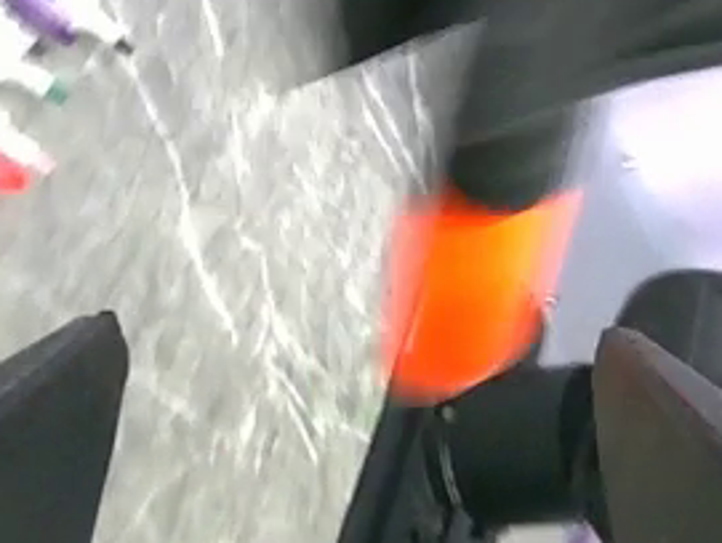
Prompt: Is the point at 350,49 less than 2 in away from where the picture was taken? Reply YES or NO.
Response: NO

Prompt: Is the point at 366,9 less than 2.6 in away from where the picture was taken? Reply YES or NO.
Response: NO

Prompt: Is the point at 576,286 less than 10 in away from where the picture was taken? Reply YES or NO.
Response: NO

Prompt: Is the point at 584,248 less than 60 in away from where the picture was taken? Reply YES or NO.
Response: YES

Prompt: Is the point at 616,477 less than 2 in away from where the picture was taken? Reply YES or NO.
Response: NO

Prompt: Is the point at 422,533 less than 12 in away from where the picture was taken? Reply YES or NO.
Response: NO

